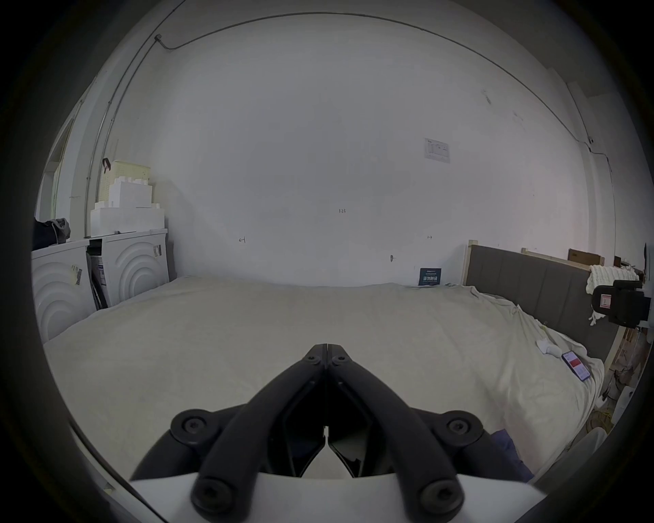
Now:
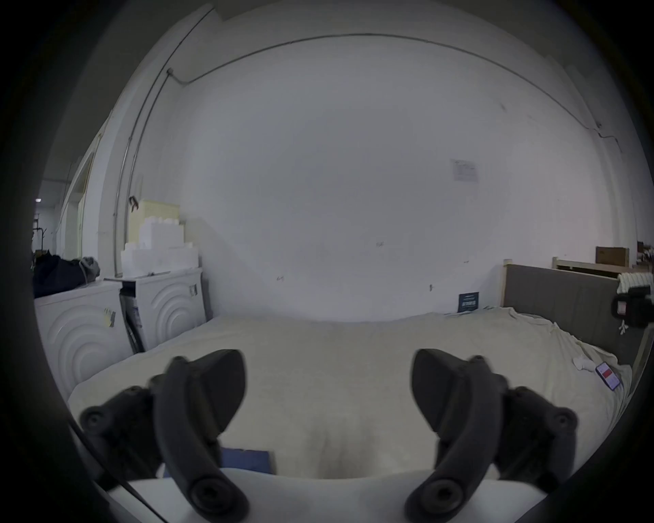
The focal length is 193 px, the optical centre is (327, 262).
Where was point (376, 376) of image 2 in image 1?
[324, 333]
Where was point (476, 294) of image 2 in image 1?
[438, 270]
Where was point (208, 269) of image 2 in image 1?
[173, 230]
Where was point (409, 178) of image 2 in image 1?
[379, 150]
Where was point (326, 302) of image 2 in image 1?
[285, 265]
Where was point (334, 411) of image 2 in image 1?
[275, 362]
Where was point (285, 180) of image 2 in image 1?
[255, 143]
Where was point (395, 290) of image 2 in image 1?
[355, 257]
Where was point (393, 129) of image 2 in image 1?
[370, 102]
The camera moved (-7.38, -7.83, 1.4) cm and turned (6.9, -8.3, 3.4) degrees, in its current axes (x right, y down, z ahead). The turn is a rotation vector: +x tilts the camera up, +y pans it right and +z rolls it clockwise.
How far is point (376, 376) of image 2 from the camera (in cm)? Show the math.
In image 1: (324, 333)
Lens distortion: too large to triangulate
Estimated depth ~ 57.2 cm
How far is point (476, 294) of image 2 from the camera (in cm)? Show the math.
In image 1: (438, 270)
Lens distortion: too large to triangulate
Estimated depth ~ 108.0 cm
